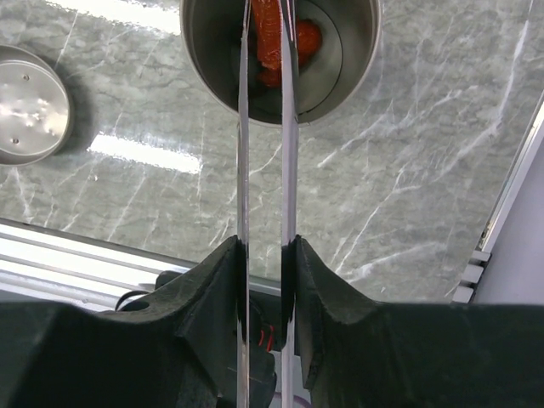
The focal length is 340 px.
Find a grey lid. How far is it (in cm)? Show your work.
Position in the image: (31, 102)
Edges: (36, 56), (36, 161)
Span in the image = 161 − 56 = 105 px
Physical span ≈ 10.2 cm
Distance = focal length × physical span / span in the image = 340 × 10.2 / 105 = 33.0 cm
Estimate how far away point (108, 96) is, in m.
0.34
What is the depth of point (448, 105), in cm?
32.4
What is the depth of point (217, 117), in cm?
33.7
